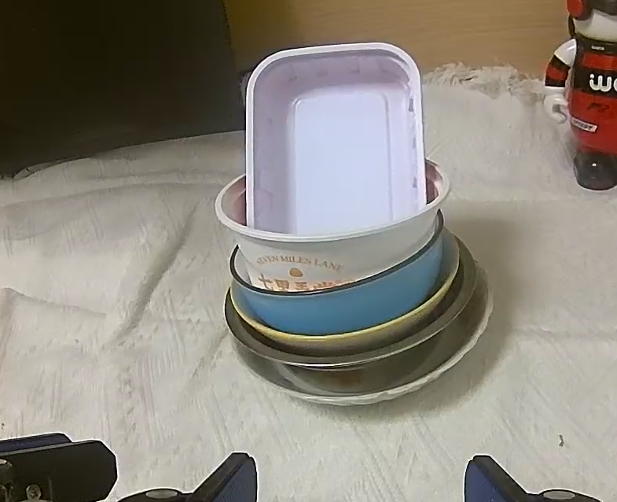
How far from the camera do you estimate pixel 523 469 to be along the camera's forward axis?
0.306 meters

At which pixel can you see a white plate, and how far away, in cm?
(375, 399), 34.4 cm

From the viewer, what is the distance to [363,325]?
0.335m

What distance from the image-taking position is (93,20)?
0.643 metres

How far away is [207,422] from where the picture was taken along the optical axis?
0.393 meters

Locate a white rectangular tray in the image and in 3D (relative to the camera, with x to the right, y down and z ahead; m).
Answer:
(336, 136), at (0.019, -0.082, 0.412)

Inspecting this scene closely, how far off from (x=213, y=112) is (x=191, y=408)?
14.46 inches

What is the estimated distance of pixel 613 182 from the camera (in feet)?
1.842

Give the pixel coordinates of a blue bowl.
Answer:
(343, 309)

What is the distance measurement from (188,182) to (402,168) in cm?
33.6

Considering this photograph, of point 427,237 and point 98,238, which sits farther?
point 98,238

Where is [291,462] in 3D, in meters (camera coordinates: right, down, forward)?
(-0.012, 0.131, 0.348)

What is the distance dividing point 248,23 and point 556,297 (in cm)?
51.8

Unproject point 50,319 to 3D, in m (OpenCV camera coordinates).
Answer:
(-0.256, 0.061, 0.538)

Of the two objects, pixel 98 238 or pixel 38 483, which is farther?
pixel 98 238

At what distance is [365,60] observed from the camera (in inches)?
15.17

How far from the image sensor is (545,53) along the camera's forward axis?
0.617 meters

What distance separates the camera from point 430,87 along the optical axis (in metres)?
0.662

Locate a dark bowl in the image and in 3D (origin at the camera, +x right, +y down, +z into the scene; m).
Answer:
(351, 360), at (0.024, 0.062, 0.330)

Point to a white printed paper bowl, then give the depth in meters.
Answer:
(343, 254), 0.320 meters

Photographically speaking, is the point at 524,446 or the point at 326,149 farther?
the point at 326,149

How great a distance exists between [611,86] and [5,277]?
2.221 feet
